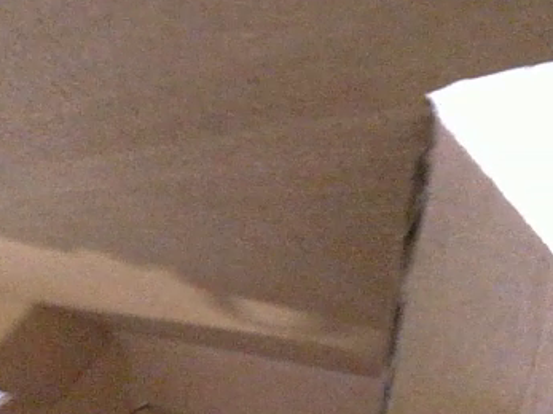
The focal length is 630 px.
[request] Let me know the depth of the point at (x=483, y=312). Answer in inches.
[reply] about 3.1 inches
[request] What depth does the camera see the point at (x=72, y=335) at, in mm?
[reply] about 320 millimeters
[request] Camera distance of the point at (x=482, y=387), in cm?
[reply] about 8.3 centimeters
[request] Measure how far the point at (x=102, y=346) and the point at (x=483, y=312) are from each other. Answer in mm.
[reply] about 289 millimeters
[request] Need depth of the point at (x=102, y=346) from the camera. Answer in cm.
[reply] about 33.3 centimeters
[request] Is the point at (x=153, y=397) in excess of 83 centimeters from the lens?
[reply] no
